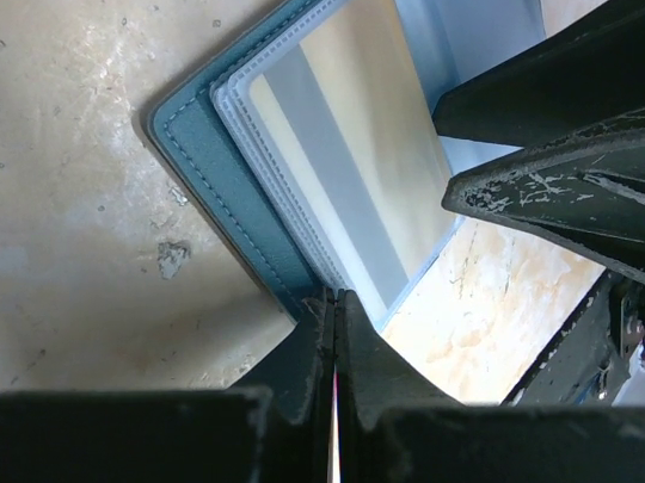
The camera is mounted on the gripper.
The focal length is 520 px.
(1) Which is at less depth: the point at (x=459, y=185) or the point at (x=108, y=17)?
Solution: point at (x=108, y=17)
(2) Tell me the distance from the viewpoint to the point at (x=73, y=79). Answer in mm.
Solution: 99
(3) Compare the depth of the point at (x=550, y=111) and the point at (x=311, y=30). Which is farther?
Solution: point at (x=550, y=111)
